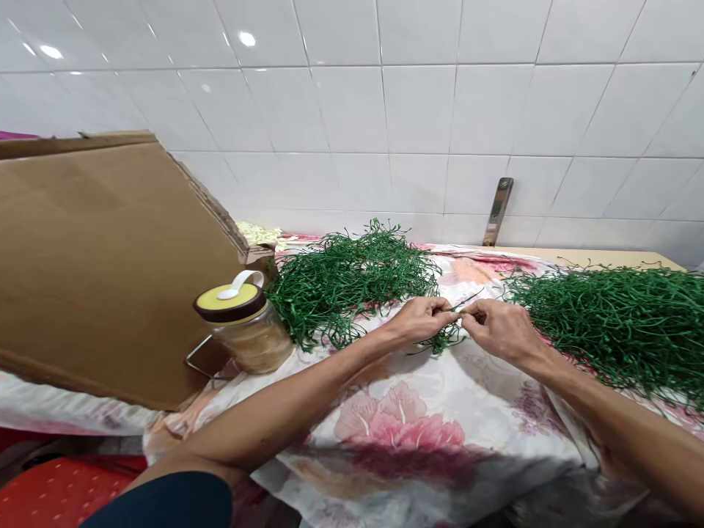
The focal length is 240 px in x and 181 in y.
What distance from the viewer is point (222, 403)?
14.96 inches

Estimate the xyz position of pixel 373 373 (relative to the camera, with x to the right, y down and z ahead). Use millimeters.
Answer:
(36, 217, 362)

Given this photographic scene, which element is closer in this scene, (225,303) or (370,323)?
(225,303)

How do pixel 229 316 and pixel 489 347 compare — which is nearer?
pixel 489 347

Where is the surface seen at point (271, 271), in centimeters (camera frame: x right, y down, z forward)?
(-14.9, 2.0, 54.4)

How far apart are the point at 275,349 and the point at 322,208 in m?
0.531

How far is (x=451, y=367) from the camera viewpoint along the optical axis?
1.099ft

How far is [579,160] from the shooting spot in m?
0.426

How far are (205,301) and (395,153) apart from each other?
0.546 metres

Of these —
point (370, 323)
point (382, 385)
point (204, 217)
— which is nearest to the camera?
point (382, 385)

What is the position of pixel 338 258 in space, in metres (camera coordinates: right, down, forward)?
(-0.020, -0.017, 0.533)

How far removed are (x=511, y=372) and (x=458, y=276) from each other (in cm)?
28.7

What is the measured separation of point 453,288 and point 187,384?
0.465m

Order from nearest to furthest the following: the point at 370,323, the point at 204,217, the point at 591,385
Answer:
the point at 591,385 → the point at 204,217 → the point at 370,323

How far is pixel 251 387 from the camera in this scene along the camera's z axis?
0.394 m

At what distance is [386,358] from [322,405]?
0.112 m

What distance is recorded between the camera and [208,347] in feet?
1.362

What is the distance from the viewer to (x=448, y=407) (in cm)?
28.8

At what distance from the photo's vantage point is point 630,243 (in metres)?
0.499

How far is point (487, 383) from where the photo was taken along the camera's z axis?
29.8 centimetres

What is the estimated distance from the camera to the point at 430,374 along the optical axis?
33.6 cm

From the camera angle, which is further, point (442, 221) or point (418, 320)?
point (442, 221)

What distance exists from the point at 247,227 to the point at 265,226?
51mm
